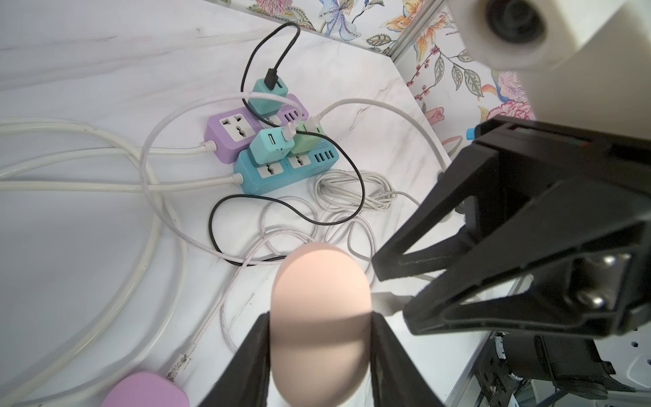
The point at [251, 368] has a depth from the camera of 6.7 cm.
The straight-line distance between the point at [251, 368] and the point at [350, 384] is 3.5 cm.
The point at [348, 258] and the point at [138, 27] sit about 42.1 cm from each other.
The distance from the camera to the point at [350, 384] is 7.8 cm.
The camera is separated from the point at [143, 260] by 21.1 cm.
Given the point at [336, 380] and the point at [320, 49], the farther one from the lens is the point at [320, 49].
